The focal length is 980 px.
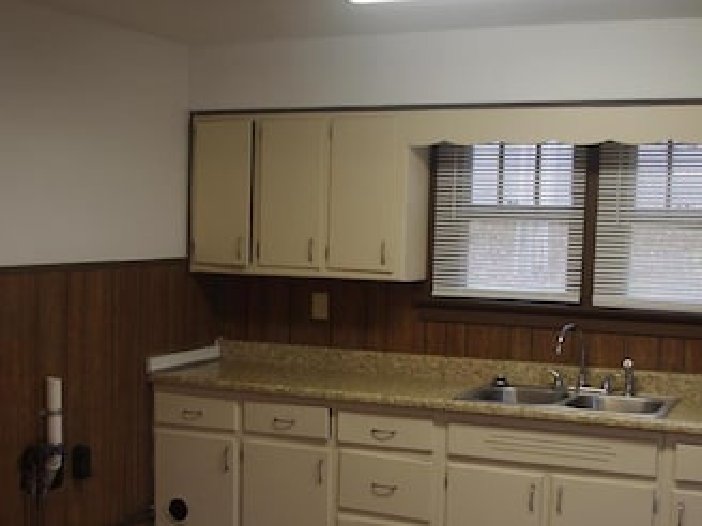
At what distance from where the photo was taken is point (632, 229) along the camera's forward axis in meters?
4.27

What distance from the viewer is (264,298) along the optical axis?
499 cm

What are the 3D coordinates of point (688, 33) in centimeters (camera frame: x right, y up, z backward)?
(134, 91, -398)

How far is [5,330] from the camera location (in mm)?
3781

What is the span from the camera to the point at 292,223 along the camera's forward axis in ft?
15.2

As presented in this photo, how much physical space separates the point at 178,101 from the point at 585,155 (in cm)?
195

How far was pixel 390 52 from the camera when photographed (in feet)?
14.7

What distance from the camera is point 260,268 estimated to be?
471cm

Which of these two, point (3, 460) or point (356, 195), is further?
point (356, 195)

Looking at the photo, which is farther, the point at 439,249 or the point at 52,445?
the point at 439,249

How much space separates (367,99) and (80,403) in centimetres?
186

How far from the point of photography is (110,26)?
435 cm

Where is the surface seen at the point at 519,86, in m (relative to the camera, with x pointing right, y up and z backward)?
(0.72, 0.75, -4.25)

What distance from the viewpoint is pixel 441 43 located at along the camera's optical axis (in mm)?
4394

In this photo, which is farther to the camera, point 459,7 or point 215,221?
point 215,221

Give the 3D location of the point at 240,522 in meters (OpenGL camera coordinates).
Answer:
(-0.50, -1.18, -4.42)

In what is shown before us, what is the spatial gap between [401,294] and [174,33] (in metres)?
1.59

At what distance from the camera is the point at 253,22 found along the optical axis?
4249mm

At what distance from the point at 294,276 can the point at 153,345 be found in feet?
2.45

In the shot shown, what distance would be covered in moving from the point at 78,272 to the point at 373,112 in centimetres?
148

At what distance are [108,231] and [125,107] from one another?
572 mm
